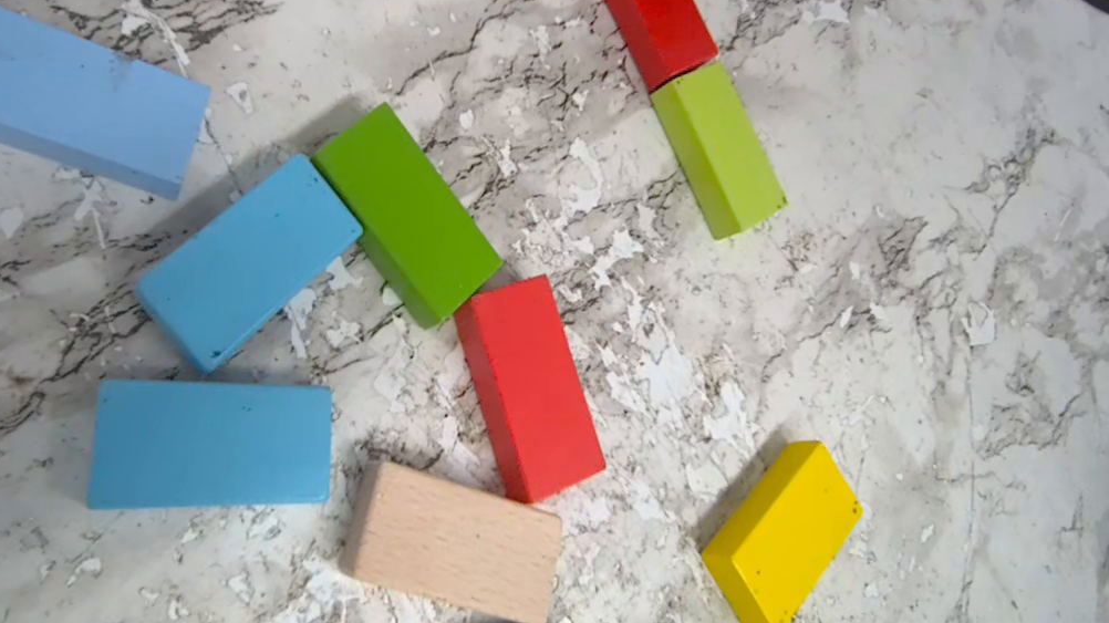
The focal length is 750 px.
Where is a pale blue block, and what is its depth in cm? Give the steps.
Location: (33, 90)
Edge pixels: (50, 158), (90, 42)
Apparent size = √((90 − 50)² + (158 − 42)²) = 123 px
Actual size ≈ 3.0 cm
Distance = focal length × actual size / apparent size = 750 × 3.0 / 123 = 18.3 cm
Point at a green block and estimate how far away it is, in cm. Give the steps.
Location: (425, 241)
Edge pixels: (345, 132), (465, 300)
Apparent size = √((465 − 345)² + (300 − 132)²) = 206 px
Actual size ≈ 5.9 cm
Distance = focal length × actual size / apparent size = 750 × 5.9 / 206 = 21.5 cm
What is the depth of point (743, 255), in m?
0.296
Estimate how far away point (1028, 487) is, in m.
0.338
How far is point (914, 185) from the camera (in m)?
0.354
